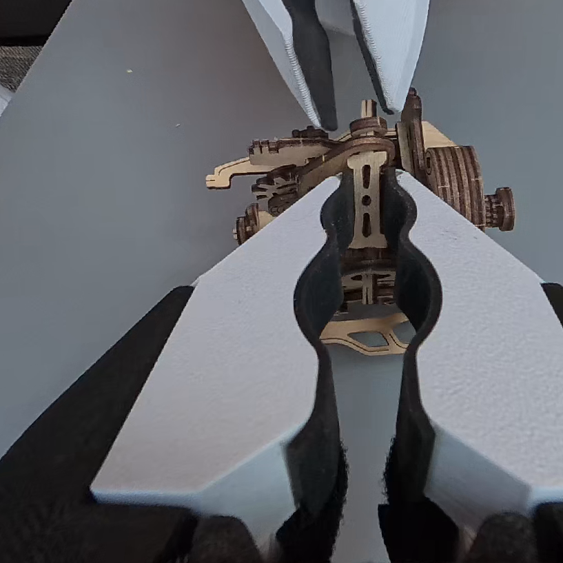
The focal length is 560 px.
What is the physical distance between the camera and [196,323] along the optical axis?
92 mm

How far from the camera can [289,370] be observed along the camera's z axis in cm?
8.2

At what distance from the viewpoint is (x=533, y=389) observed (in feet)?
0.242

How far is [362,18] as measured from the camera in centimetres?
12.8

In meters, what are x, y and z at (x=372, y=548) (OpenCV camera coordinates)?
(0.030, 0.082, 0.179)

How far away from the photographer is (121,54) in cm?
29.3

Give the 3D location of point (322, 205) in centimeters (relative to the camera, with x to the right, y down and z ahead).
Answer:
(0.9, -1.7, 11.7)

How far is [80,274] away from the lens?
0.245m

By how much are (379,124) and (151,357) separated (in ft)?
0.293

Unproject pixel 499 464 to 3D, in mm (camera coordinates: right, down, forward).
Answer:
(27, 22, 66)

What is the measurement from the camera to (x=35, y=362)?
0.233m

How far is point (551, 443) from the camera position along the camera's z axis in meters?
0.067

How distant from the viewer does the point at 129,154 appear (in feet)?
0.869
